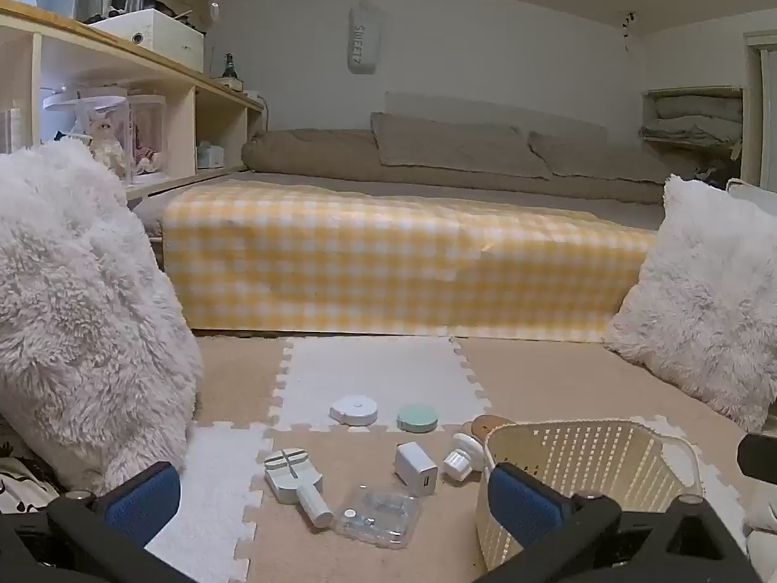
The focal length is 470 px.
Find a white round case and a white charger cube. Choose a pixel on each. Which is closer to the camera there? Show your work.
White round case: at (354, 409), depth ≈ 58.0 cm
White charger cube: at (417, 468), depth ≈ 44.4 cm
Compare the depths: 44.4 < 58.0
Answer: white charger cube
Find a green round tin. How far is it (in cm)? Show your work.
Location: (417, 417)
Edge pixels: (397, 418), (437, 418)
Apparent size = 437 − 397 = 40 px
True size ≈ 5.1 cm
Depth = focal length × true size / apparent size = 470 × 5.1 / 40 = 59.9 cm
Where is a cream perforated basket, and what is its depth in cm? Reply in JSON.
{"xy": [585, 476], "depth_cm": 40.9}
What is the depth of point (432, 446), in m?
0.531
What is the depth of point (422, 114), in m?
1.953
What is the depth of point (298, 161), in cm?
171.7
